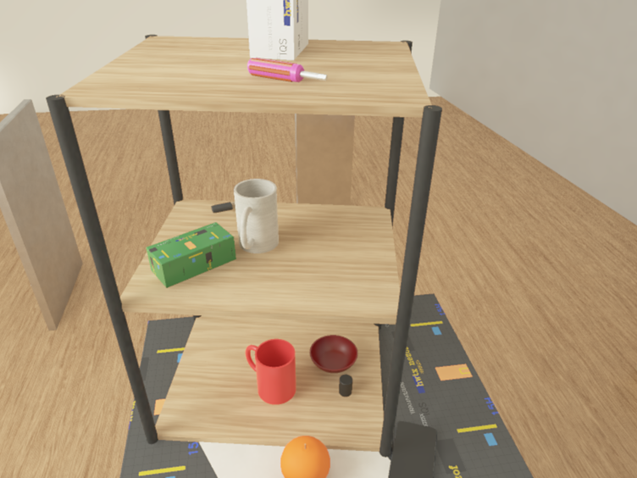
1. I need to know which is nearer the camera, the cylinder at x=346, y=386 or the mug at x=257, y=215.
mug
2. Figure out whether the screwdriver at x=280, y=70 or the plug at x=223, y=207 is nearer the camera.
screwdriver
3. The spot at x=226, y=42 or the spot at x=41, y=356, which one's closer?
spot at x=226, y=42
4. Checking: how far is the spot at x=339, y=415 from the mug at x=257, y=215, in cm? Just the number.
39.6
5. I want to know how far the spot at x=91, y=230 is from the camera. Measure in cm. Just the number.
61.7
